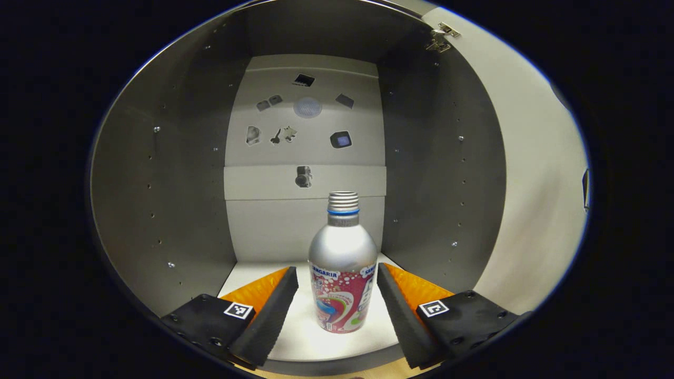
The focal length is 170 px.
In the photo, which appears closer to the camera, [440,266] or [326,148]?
[440,266]

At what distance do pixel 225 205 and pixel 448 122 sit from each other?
449 mm

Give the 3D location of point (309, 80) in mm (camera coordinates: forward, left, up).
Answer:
(340, 70, 316)

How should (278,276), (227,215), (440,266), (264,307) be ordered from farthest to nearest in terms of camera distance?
1. (227,215)
2. (440,266)
3. (278,276)
4. (264,307)

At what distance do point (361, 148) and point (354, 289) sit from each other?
1.106 feet

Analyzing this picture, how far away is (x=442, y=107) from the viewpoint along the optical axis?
0.199 metres

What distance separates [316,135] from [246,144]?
157mm

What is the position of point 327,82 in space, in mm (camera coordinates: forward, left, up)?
(353, 25, 317)

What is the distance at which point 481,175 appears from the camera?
0.153 meters

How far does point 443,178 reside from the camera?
0.731 ft

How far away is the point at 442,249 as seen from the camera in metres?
0.213

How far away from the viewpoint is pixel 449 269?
0.615 feet

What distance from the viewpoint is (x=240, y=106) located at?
29.8 cm

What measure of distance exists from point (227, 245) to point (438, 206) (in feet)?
1.350

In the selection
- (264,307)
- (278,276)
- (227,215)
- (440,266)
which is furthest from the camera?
(227,215)

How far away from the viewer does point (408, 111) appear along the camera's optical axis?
28.8 centimetres

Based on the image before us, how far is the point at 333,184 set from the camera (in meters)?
0.366

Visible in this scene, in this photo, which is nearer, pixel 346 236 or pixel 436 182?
pixel 346 236

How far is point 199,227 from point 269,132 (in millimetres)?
256

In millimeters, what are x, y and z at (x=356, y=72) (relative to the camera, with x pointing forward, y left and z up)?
(371, -56, 386)

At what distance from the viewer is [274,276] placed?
0.122 meters

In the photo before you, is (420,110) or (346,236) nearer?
(346,236)

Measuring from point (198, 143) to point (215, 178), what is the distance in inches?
3.73
